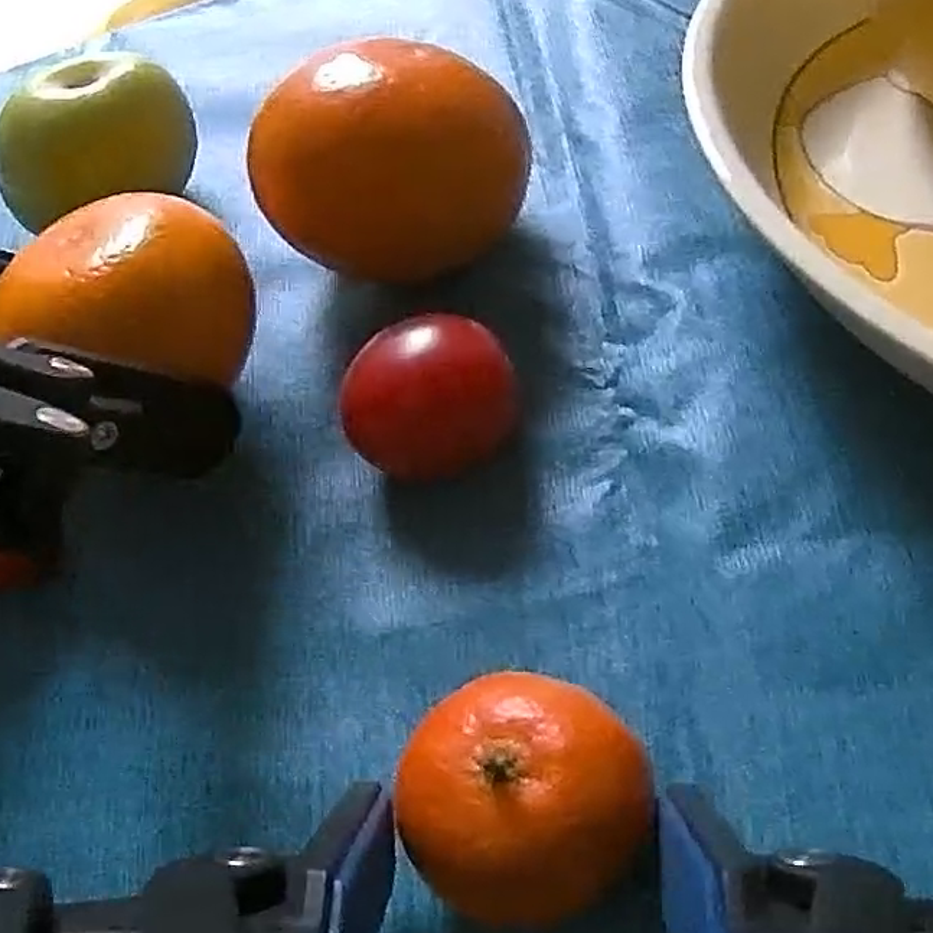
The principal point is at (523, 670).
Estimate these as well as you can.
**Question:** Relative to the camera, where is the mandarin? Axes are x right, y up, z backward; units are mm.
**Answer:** (1, -30, -130)

